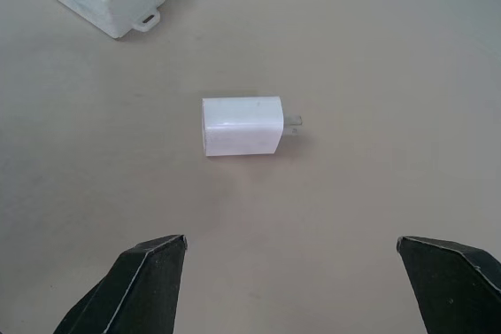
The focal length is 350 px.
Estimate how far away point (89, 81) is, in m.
0.22
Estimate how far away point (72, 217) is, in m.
0.19
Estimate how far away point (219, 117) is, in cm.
19.7
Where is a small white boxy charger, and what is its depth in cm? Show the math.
Position in the image: (240, 126)
Endpoints: (250, 97), (253, 153)
Size in the image = √((253 − 250)² + (153 − 97)²) = 56 px
True size ≈ 3.4 cm
Distance from the camera = focal length × true size ÷ size in the image = 350 × 3.4 ÷ 56 = 21.2 cm
